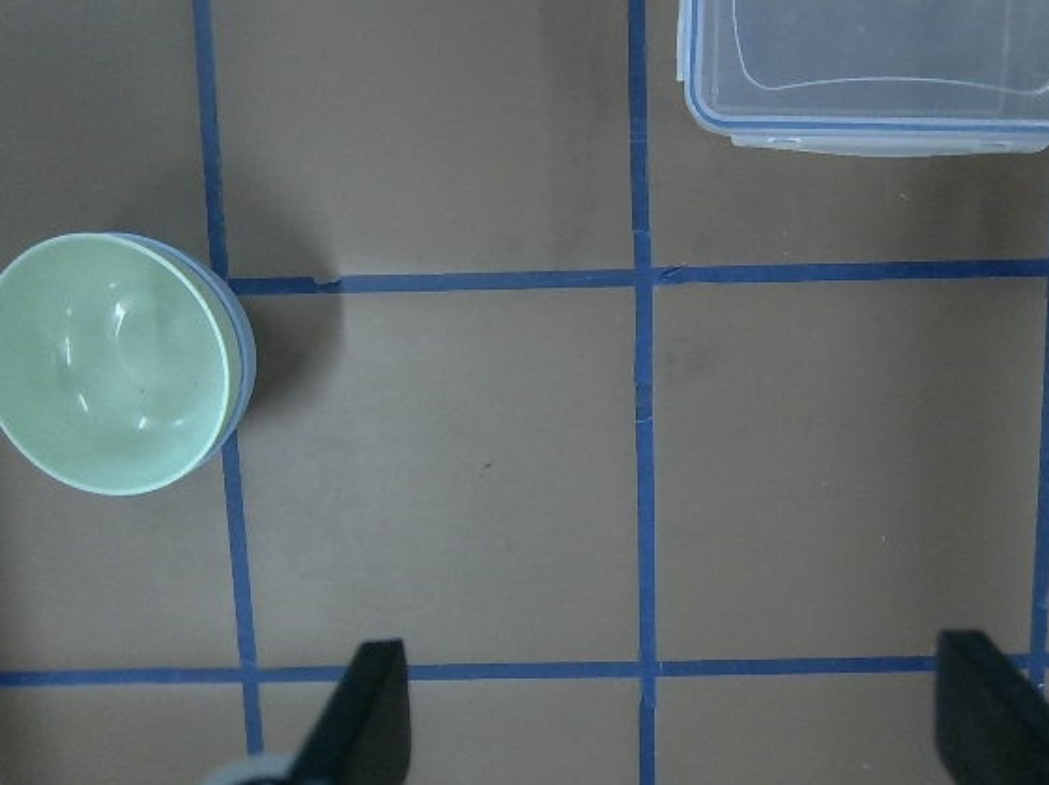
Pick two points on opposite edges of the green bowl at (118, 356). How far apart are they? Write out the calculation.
Real span: about 13.5 cm
Opposite edges: (119, 238), (119, 494)
Span in the image = 494 - 238 = 256 px
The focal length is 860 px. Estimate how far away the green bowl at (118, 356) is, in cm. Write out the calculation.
Distance = focal length * real span / span in the image = 860 * 13.5 / 256 = 45.4 cm
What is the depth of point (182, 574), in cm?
52.5
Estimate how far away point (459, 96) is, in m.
0.49
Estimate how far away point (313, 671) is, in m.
0.53
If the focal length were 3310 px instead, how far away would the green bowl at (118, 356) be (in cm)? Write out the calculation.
Distance = focal length * real span / span in the image = 3310 * 13.5 / 256 = 174.6 cm
